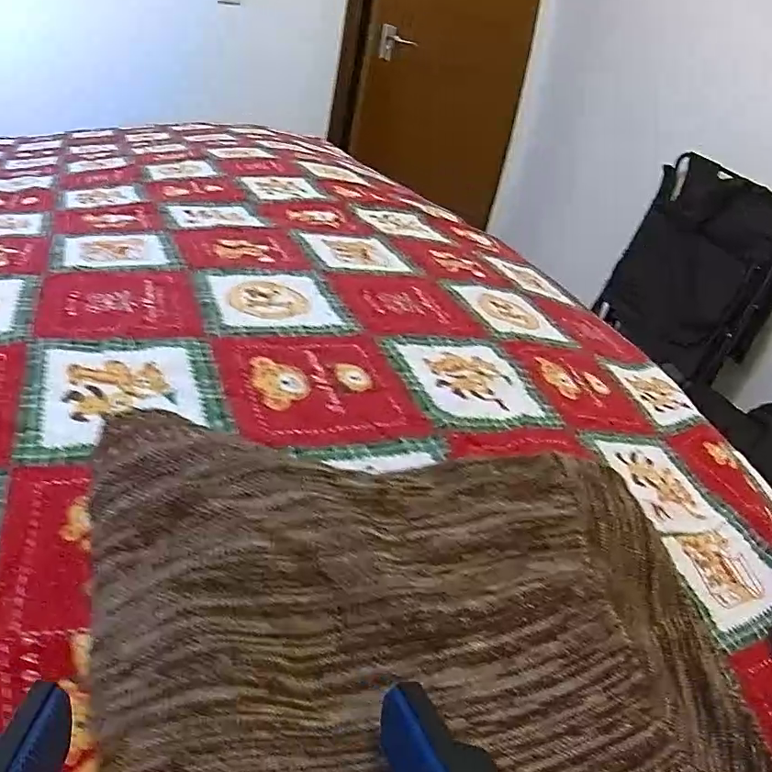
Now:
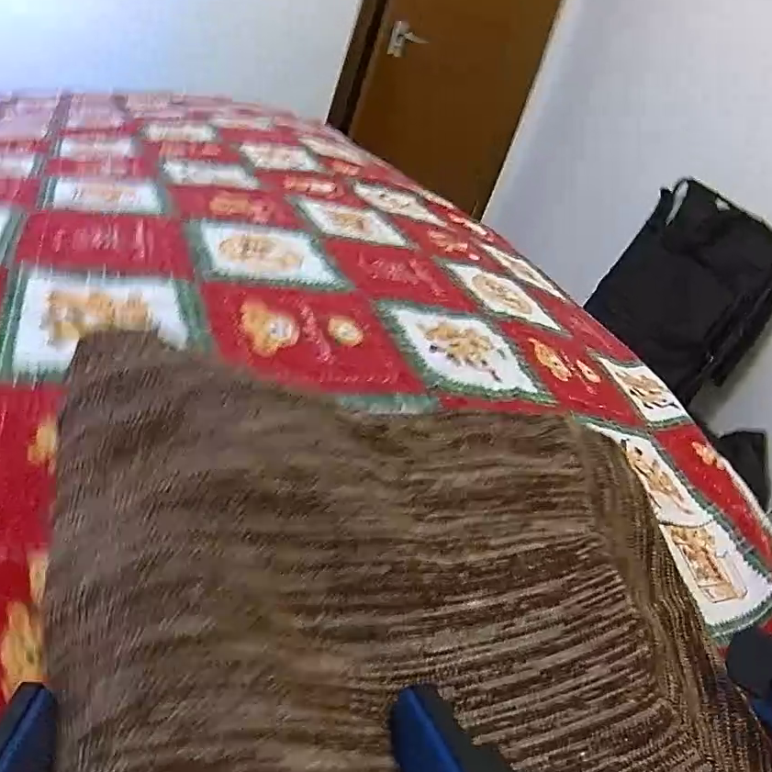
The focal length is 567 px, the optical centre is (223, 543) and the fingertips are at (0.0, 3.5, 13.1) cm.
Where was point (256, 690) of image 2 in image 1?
[276, 745]
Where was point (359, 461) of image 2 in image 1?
[364, 526]
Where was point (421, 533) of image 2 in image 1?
[424, 587]
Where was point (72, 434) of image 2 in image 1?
[102, 518]
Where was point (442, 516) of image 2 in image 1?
[443, 570]
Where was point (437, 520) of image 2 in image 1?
[438, 573]
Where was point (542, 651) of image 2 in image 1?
[543, 684]
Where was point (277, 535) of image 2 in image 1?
[291, 605]
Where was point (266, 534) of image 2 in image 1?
[281, 605]
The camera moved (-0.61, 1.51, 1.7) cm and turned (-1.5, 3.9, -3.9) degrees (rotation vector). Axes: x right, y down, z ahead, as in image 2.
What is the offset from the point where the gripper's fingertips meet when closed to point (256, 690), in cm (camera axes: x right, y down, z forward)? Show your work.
Same point in image 1: (276, 745)
Lens distortion: too large to triangulate
Depth ~ 11.0 cm
Right of the camera = (x - centre x) * depth / focal length = (256 - 223) * 11.0 / 567 = 0.6 cm
Down from the camera = (y - centre y) * depth / focal length = (690 - 543) * 11.0 / 567 = 2.9 cm
Offset = (right, down, depth) - fingertips = (0.6, 2.9, 11.0) - (0.0, 3.5, 13.1) = (0.6, -0.6, -2.1) cm
Would the fingertips close on that exact spot? maybe
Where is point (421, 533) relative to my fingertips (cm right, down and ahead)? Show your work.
Same point in image 1: (424, 587)
Lens distortion: small
Without the rotation = (424, 587) rotated by (1.5, -3.9, 3.9) degrees = (378, 583)
Shift in y = 583 - 533 = 50 px
Pixels from centre = 583 - 543 = 40 px
Depth = (focal length * move down - pixels from centre * move ahead) / shift = (567 * 1.51 - 40 * 1.7) / 50 = (856.17 - 68) / 50 = 788.17 / 50 = 15.8 cm
Right of the camera ~ 5.8 cm
Down from the camera ~ -0.3 cm
Offset = (right, down, depth) - fingertips = (5.8, -0.3, 15.8) - (0.0, 3.5, 13.1) = (5.8, -3.8, 2.7) cm
Would the fingertips close on that exact spot? no
